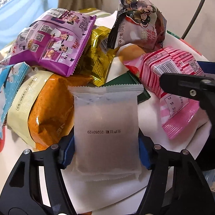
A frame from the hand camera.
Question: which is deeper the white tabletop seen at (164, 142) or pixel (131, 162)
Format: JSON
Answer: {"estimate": "white tabletop seen at (164, 142)"}

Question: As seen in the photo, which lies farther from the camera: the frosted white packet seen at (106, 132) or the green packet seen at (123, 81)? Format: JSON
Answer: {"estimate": "green packet"}

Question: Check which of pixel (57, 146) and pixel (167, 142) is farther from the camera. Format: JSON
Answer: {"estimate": "pixel (167, 142)"}

